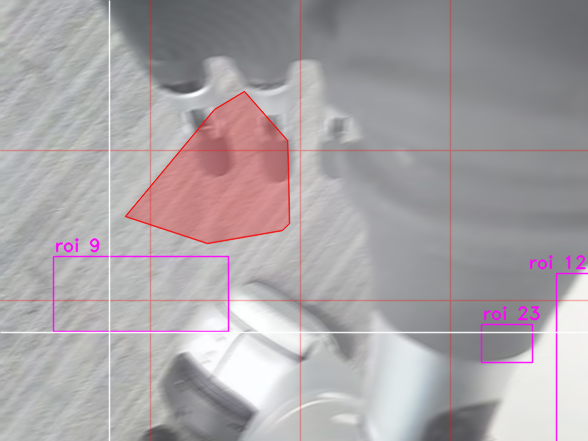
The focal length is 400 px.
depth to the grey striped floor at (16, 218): 63.5 cm.
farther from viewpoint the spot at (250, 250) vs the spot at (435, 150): The spot at (250, 250).
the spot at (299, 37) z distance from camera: 8.3 cm.
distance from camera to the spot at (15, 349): 65.0 cm.
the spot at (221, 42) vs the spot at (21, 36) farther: The spot at (21, 36).
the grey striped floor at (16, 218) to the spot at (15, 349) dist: 19.6 cm.
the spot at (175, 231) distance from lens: 62.7 cm.
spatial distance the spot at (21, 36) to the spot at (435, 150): 74.3 cm.
